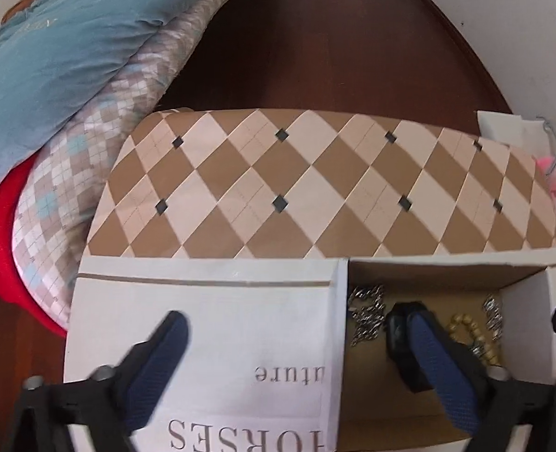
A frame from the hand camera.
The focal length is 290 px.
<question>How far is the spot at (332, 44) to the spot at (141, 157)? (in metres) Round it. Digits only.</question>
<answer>1.17</answer>
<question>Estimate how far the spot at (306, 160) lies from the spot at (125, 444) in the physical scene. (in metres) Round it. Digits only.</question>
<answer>0.27</answer>
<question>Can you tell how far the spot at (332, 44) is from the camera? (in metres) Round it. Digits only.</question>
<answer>1.10</answer>
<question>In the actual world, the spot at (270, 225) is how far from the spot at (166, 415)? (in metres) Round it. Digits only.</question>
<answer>0.20</answer>
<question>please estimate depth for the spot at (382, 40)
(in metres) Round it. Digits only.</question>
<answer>1.12</answer>
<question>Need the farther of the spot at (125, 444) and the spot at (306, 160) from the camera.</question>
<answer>spot at (306, 160)</answer>
